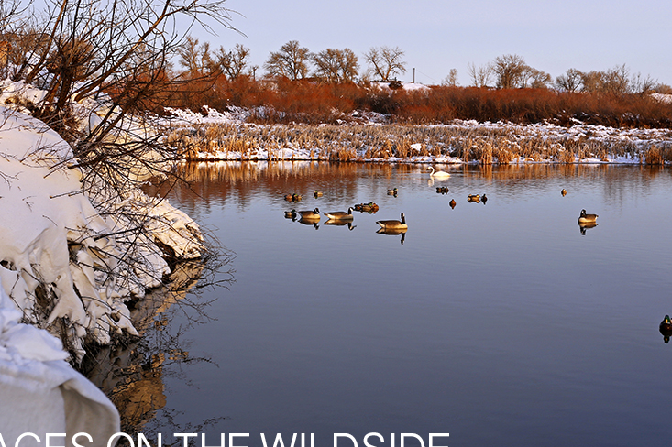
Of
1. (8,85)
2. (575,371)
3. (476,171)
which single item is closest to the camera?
(575,371)

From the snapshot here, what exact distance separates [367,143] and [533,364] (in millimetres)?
34009

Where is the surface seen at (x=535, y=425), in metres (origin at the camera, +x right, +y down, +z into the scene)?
(1.87, 1.89, 7.06)

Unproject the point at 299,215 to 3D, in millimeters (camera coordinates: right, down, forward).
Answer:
(-979, -217, 20086)

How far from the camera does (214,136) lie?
130 feet

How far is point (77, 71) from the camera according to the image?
9871mm

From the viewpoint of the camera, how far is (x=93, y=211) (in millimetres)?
9194

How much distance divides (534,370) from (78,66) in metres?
6.88

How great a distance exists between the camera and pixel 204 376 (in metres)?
8.42

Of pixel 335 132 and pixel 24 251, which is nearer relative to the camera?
pixel 24 251

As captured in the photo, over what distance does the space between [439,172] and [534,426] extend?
81.5 feet

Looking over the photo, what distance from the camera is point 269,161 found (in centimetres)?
3927

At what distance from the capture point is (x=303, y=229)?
1844cm

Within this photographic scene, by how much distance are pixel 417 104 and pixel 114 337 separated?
5862 centimetres

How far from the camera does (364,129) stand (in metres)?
46.5

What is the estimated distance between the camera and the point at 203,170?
1319 inches

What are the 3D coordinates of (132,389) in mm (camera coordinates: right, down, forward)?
(-2153, 1757, 8038)

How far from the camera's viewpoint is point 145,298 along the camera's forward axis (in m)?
12.1

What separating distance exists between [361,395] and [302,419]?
2.70ft

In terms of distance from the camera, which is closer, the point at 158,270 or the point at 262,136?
the point at 158,270

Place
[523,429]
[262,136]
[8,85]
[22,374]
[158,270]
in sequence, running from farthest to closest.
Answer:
1. [262,136]
2. [158,270]
3. [8,85]
4. [523,429]
5. [22,374]

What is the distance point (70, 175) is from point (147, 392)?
2.64m

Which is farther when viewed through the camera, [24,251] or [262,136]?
[262,136]
